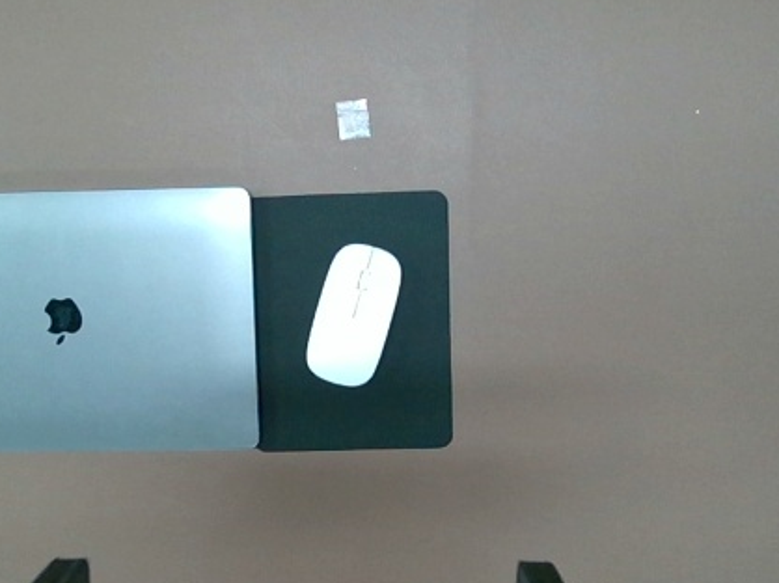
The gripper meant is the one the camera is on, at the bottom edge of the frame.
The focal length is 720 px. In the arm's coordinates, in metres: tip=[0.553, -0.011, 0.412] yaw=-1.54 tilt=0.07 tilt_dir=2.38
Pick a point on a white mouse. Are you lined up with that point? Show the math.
White mouse: pixel (358, 297)
Spot straight below the gripper: (364, 312)
Error right in the picture: about -0.004 m
Error up in the picture: about 0.012 m
Picture right, in the arm's axes = (cos(yaw), sin(yaw)) = (cos(-1.54), sin(-1.54)) = (0.031, -1.000)
Picture up, in the arm's axes = (-sin(yaw), cos(yaw)) = (1.000, 0.031)
Move = error right * picture right + error up * picture up = -0.004 * (0.031, -1.000) + 0.012 * (1.000, 0.031) = (0.012, 0.004) m
Target = tip + move = (0.553, -0.011) + (0.012, 0.004) = (0.565, -0.007) m
Length of the move = sqrt(0.012^2 + 0.004^2) = 0.013 m
Lined up (within 0.02 m)? 0.013 < 0.02, so yes
